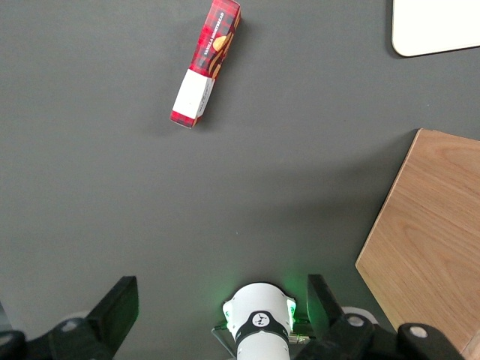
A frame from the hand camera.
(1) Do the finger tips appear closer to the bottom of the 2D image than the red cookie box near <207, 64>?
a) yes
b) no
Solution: a) yes
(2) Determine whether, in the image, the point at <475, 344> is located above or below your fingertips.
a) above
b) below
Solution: b) below
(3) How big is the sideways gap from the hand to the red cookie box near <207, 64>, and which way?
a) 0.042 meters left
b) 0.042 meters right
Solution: a) 0.042 meters left
